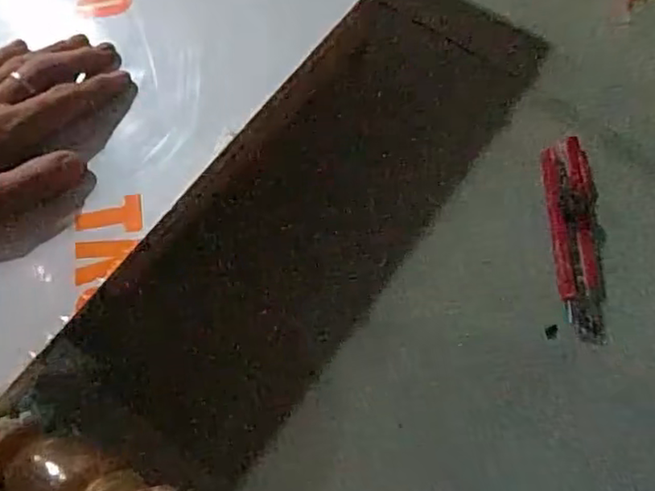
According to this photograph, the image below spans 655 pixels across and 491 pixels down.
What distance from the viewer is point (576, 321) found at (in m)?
0.433

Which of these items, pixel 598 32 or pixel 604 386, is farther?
pixel 598 32

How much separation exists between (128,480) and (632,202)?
396mm

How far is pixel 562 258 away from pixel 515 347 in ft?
0.243

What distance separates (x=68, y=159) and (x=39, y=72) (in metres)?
0.067

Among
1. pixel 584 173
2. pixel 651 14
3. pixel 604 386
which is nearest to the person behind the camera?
pixel 604 386

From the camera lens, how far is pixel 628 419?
0.408 meters

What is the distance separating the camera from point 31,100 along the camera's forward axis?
38.8 centimetres

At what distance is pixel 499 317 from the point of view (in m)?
0.442

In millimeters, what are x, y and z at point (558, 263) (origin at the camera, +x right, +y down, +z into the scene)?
(167, 13, 447)

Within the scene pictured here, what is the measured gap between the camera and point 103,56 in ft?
1.372

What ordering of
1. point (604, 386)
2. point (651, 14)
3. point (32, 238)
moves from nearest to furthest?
point (32, 238), point (604, 386), point (651, 14)

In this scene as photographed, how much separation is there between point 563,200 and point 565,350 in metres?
0.113

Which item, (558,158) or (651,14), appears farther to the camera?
(651,14)

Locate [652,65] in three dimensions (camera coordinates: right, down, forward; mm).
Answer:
(271, -150, 514)

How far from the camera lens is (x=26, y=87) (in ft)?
1.291

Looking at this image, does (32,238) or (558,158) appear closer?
(32,238)

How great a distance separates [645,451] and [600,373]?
0.055 meters

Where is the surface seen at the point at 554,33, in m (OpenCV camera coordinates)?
(0.203, -0.189, 0.550)

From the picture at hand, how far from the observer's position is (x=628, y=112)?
1.643 feet

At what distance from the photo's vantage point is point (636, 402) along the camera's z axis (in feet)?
1.342

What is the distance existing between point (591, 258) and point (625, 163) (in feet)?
0.301

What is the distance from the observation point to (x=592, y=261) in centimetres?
44.6
